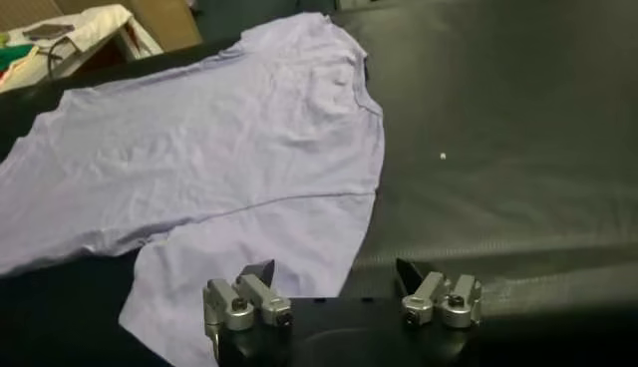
[request] Estimate how far from the lens pixel (212, 48) is. (Unit: cm)
[reply] 65.6
[request] i need the depth for pixel (586, 136)
(Unit: cm)
[reply] 32.8
[request] Could you tell me how far apart pixel (439, 195) and pixel (591, 164) really are, in cm?
[reply] 14.5
[request] Figure out the depth difference between pixel (450, 161) and the closer pixel (243, 264)
(Unit: cm)
[reply] 5.6
[request] Pixel (586, 136) from pixel (212, 48), distance, in cm?
[reply] 62.9
[request] Roughly how much farther back than pixel (439, 195) is pixel (323, 137), in cm?
[reply] 7.9
